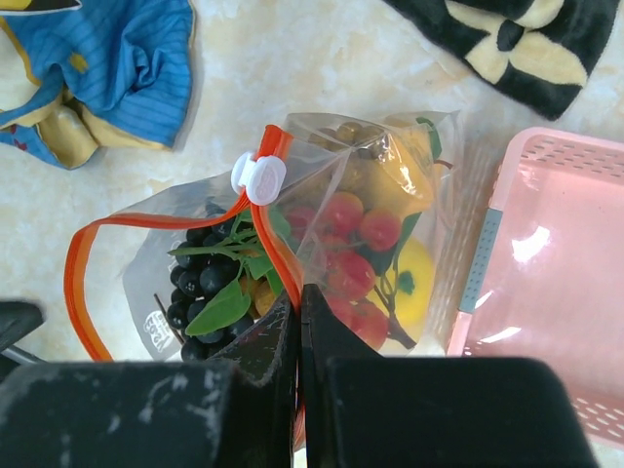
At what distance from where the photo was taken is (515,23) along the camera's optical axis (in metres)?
0.33

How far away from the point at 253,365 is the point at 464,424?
1.91 inches

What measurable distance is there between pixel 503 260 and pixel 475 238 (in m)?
0.03

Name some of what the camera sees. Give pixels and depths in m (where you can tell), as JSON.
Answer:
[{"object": "pink plastic basket", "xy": [546, 156], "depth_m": 0.313}, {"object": "clear crinkly zip-top bag", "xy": [146, 234]}, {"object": "small toy fruits", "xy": [381, 230]}, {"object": "white slider", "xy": [257, 177], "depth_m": 0.115}]

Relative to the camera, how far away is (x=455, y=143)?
0.35 meters

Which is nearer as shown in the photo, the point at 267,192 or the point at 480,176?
the point at 267,192

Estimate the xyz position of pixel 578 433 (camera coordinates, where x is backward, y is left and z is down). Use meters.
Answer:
(-0.031, -0.022, 0.016)

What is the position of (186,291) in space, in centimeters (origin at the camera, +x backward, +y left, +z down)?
(-23.8, 7.8, 3.4)

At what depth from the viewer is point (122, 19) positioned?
38.7 cm

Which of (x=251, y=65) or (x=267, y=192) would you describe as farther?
(x=251, y=65)

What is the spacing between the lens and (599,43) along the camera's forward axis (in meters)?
0.33

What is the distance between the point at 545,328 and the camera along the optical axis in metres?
0.35

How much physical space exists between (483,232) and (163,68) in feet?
1.14

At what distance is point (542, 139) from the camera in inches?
11.05

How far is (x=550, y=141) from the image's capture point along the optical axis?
0.28 meters

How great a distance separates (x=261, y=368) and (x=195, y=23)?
42.9 centimetres

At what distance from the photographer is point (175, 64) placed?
387mm

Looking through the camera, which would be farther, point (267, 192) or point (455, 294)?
point (455, 294)
